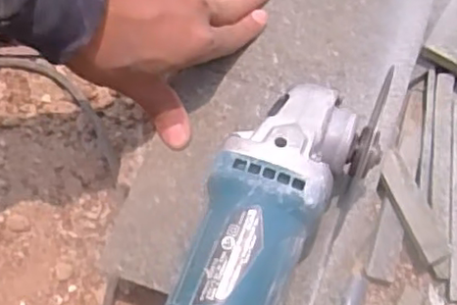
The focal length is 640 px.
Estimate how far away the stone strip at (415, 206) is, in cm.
45.9
